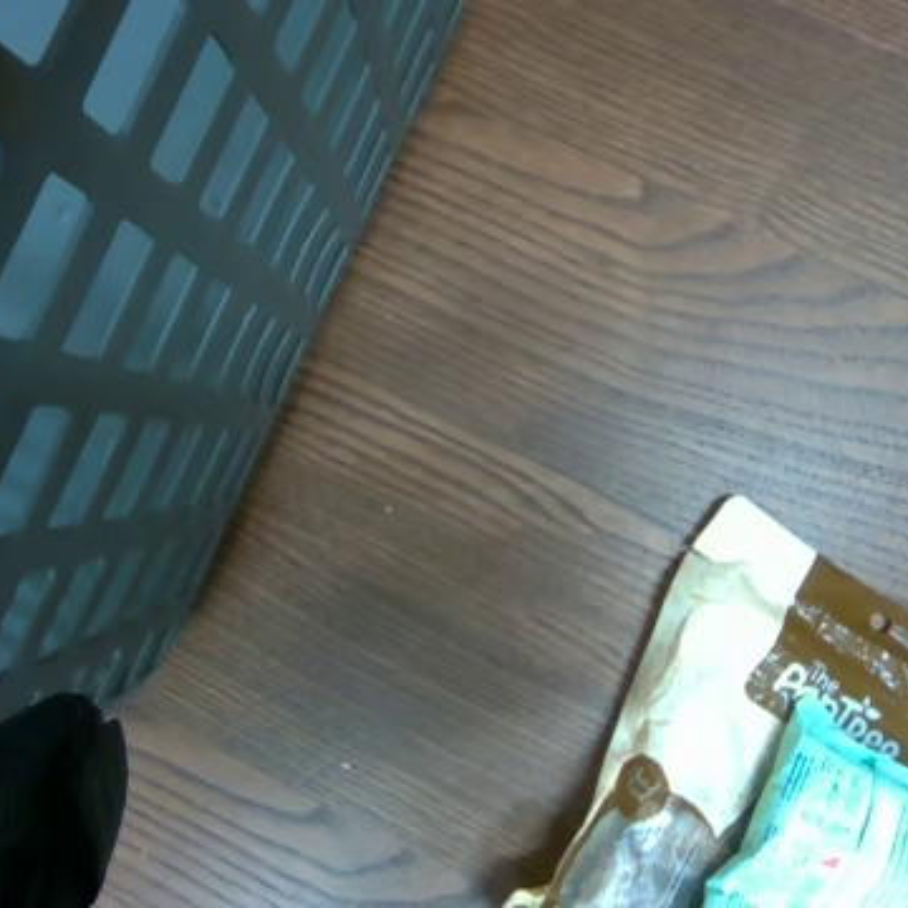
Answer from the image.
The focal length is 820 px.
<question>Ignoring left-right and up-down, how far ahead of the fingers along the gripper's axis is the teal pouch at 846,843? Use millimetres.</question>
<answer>~121mm</answer>
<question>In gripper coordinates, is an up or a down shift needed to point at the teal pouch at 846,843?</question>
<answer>Down</answer>
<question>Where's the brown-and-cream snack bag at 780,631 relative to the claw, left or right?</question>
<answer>Right</answer>
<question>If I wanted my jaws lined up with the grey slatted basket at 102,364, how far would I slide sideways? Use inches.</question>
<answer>Left 3.3in</answer>
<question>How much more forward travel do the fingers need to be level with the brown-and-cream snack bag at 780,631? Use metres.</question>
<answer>~0.178m</answer>
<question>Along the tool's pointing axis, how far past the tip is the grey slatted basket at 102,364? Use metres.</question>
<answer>~0.090m</answer>
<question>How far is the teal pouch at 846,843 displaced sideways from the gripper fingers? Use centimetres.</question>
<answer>Right 11.7cm</answer>
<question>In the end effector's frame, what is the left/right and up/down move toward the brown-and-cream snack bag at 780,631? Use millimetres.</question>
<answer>Right 104mm and down 123mm</answer>
